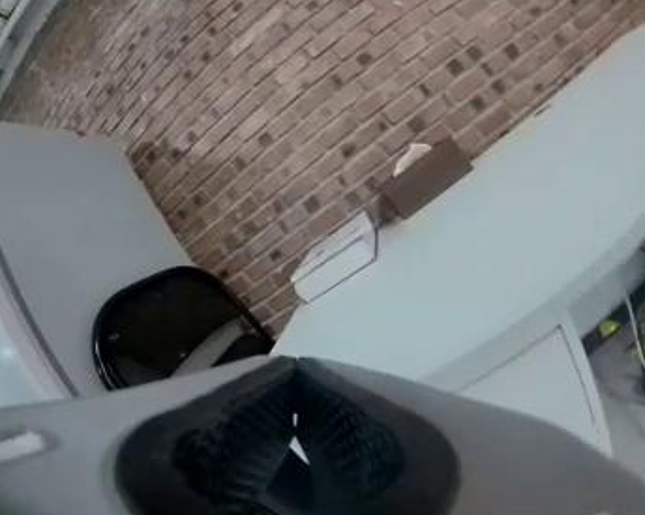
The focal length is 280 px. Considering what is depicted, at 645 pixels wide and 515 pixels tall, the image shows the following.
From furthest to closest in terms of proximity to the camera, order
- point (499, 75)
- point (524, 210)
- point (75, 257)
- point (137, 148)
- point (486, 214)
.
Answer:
1. point (137, 148)
2. point (499, 75)
3. point (75, 257)
4. point (486, 214)
5. point (524, 210)

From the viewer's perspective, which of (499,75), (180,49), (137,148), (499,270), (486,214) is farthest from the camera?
(137,148)

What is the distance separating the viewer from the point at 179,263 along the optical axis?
757mm

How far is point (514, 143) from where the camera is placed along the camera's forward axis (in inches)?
21.40

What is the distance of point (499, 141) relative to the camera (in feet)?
2.15

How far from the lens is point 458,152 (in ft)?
1.92

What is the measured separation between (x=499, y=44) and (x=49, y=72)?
6.002 ft

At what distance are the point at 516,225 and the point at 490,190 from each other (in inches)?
7.02

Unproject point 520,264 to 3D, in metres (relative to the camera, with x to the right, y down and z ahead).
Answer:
(0.170, 0.010, 0.221)

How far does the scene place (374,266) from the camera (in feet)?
1.65

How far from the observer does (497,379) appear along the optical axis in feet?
0.83

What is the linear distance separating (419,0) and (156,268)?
3.454 ft

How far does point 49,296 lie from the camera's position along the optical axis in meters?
0.38

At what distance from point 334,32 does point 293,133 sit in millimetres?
326

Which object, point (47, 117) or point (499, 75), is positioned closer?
point (499, 75)

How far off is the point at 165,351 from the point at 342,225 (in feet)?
1.77

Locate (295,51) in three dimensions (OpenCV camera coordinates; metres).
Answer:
(-0.071, -0.594, 0.686)

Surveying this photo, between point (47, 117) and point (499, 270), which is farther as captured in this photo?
point (47, 117)

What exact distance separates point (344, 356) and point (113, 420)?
0.853 feet

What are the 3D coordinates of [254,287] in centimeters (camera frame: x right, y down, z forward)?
(-21.4, 9.7, 87.8)

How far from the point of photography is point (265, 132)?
2.484 feet

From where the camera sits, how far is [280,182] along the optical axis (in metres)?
0.79

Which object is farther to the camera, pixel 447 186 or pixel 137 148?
pixel 137 148
